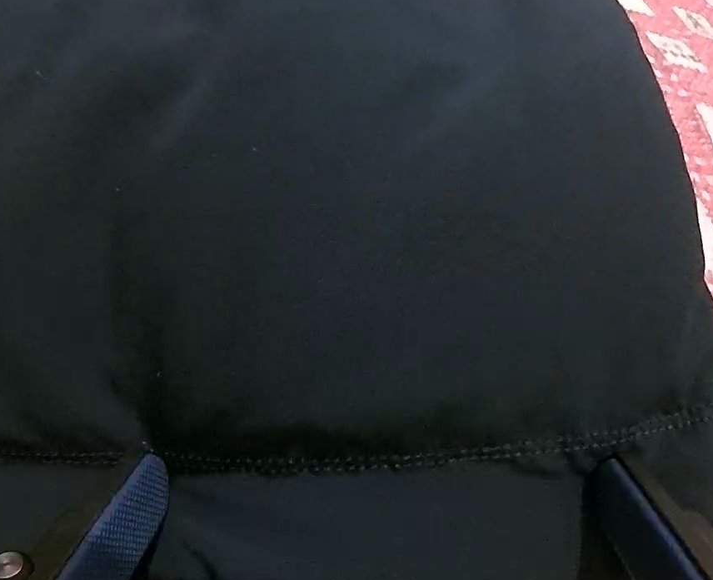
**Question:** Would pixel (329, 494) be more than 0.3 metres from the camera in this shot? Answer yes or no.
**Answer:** no

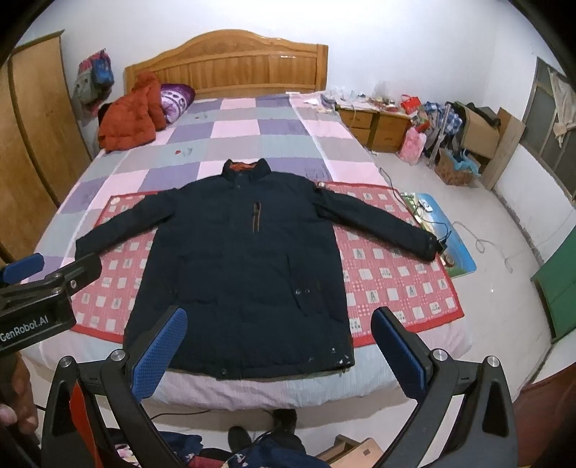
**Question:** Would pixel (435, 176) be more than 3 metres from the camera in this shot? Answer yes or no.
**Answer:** no

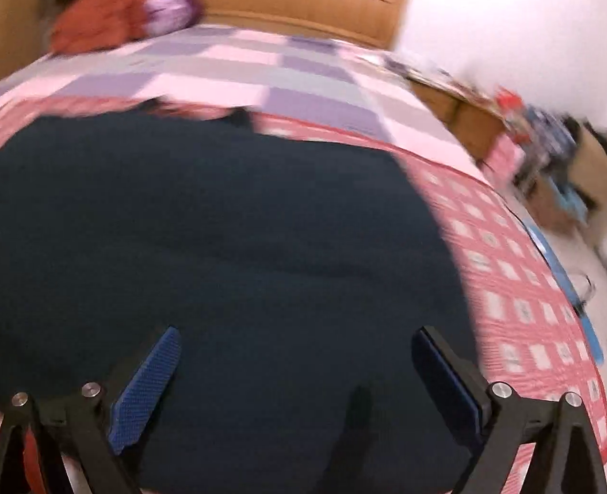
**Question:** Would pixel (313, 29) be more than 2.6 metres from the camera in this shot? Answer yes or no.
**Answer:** no

